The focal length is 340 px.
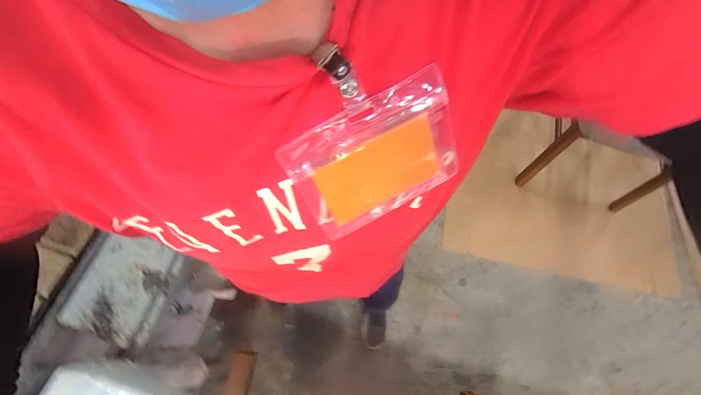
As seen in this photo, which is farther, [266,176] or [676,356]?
[676,356]

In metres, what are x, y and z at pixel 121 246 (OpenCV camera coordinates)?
(-0.582, 0.125, 0.870)

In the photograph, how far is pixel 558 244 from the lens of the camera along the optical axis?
1.59 meters

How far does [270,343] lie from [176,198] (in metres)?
1.23

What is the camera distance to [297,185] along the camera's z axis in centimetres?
20.5

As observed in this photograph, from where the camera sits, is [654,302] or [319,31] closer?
[319,31]

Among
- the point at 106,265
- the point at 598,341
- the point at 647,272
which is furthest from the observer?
the point at 647,272

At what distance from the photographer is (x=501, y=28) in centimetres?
18.9

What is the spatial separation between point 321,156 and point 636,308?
1.85 meters

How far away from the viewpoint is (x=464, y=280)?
1.41 meters

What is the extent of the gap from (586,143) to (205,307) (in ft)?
6.36

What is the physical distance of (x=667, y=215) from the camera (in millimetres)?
1592

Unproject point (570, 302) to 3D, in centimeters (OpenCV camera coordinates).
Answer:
(89.7, 42.6, 139.5)

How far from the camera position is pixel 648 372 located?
135.7 cm

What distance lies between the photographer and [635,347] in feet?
4.32

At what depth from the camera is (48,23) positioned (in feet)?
0.49

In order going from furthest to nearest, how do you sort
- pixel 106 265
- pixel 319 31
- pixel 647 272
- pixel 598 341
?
pixel 647 272
pixel 598 341
pixel 106 265
pixel 319 31

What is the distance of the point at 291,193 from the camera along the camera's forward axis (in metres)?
0.21

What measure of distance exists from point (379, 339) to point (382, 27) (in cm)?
126.9

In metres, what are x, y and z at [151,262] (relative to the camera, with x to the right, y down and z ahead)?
(-0.497, 0.162, 0.855)

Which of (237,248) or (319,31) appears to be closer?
(319,31)

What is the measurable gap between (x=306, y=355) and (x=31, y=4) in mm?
1325

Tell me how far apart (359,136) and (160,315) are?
0.84 meters
